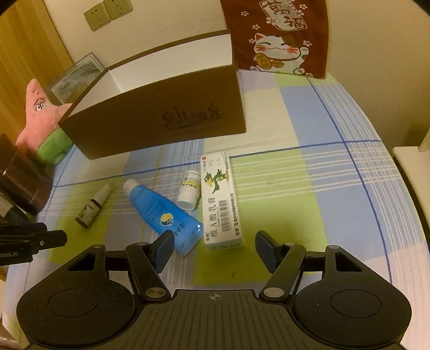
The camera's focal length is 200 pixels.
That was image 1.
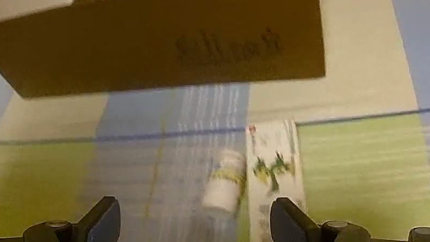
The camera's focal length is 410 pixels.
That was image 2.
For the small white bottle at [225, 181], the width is 2.7 centimetres.
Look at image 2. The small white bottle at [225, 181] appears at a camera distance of 28.9 centimetres.
